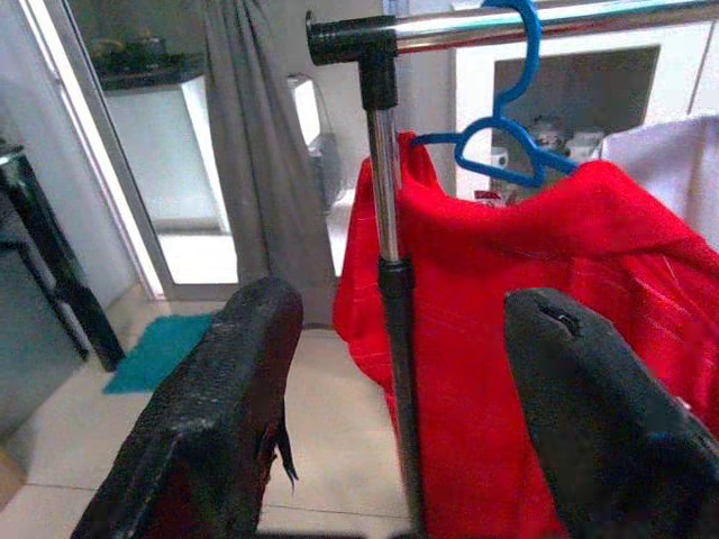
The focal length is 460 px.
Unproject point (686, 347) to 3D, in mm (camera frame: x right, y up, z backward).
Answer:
(173, -41, -248)

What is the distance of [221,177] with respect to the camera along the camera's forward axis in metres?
1.14

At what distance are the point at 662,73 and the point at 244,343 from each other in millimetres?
838

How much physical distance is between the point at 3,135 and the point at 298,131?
2.167ft

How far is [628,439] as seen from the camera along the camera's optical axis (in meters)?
0.06

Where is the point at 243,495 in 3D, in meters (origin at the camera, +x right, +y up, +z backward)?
(-0.018, -0.034, -0.069)

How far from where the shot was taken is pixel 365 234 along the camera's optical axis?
44.9cm

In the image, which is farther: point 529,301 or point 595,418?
point 529,301

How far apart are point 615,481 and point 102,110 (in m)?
1.52

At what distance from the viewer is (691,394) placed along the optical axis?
9.98 inches

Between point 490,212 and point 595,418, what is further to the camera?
point 490,212

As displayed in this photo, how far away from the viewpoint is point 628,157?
1.342ft

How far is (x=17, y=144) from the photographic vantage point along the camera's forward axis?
41.92 inches

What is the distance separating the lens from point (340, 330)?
54.0 cm

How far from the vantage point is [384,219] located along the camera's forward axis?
35.6cm

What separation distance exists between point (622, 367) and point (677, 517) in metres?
0.02

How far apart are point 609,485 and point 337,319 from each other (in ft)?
1.59

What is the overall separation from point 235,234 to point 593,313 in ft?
3.90

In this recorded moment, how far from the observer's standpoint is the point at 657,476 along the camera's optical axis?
5.9cm

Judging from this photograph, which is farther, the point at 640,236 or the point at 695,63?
the point at 695,63

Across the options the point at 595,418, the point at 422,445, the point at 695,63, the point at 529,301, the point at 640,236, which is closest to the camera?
the point at 595,418

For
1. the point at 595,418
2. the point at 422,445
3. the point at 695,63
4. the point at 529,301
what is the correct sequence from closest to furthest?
the point at 595,418, the point at 529,301, the point at 422,445, the point at 695,63

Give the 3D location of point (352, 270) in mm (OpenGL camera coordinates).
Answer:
(-14, 0, -487)
